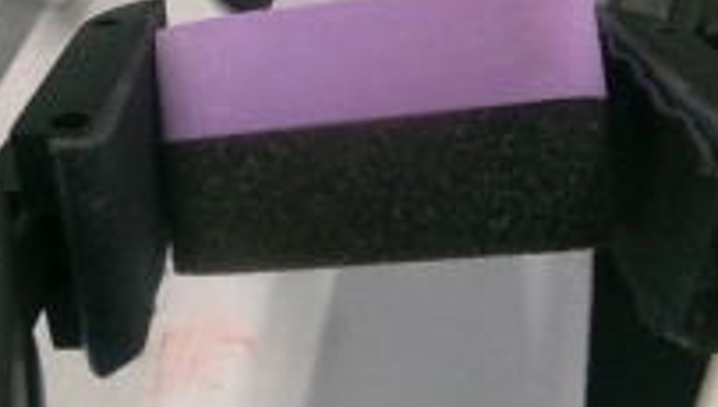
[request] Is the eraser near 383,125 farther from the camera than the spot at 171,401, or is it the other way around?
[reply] spot at 171,401
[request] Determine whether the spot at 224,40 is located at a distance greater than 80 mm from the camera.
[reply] yes
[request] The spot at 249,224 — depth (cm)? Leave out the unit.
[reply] 10
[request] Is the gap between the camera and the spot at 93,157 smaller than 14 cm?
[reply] yes
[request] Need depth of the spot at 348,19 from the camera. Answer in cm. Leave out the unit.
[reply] 10
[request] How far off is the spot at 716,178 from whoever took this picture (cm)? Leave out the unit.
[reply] 8
